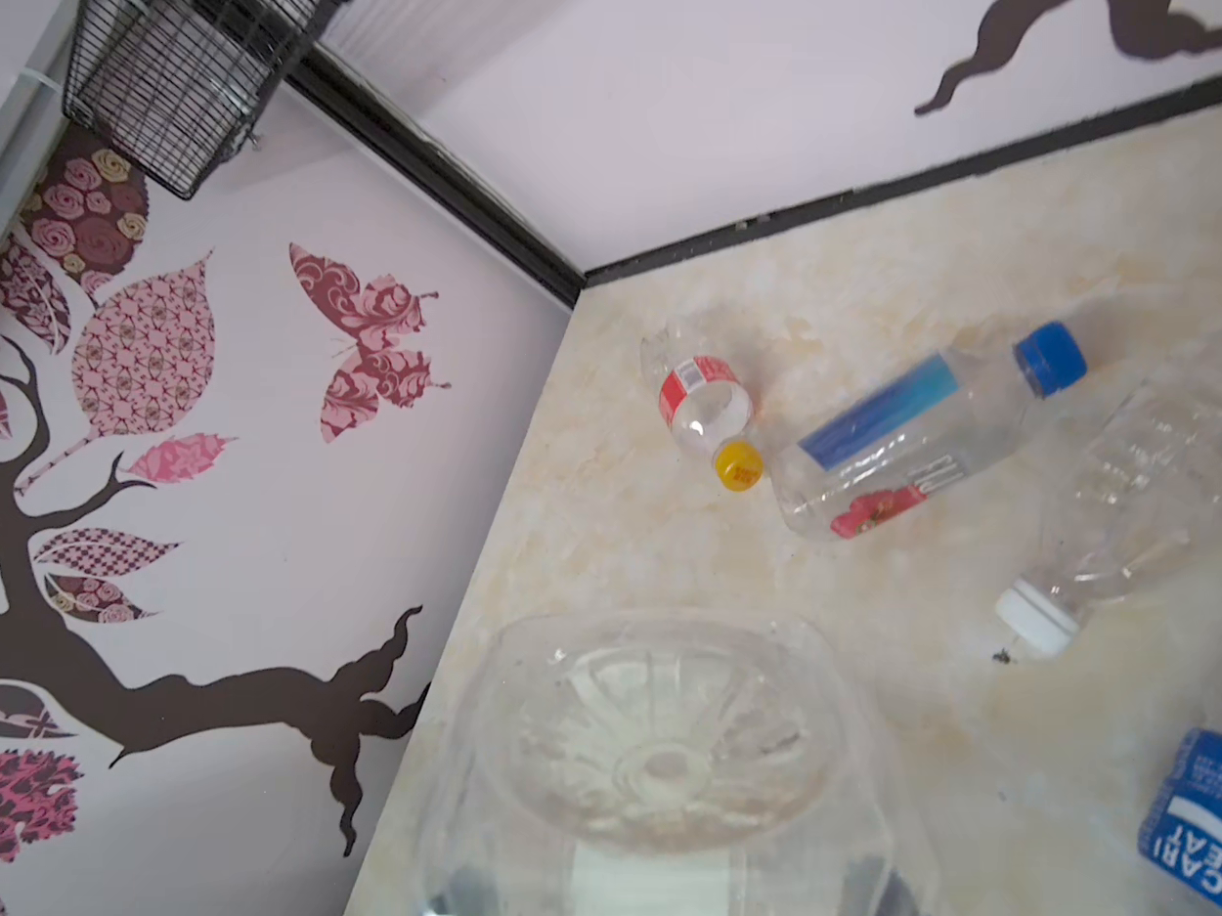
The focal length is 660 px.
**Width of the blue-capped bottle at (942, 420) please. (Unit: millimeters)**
Best guess: 61 mm.

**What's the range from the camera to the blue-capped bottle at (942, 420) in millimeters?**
364 mm or so.

